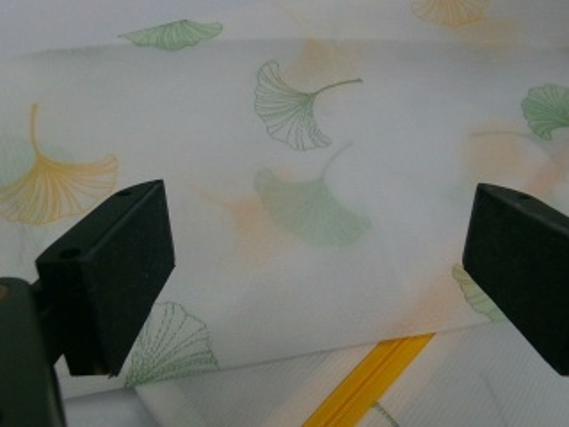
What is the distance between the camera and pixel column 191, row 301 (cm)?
14.6cm

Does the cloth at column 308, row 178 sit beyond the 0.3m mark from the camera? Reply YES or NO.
NO

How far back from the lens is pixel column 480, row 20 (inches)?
10.5in

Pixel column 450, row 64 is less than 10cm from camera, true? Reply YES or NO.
NO

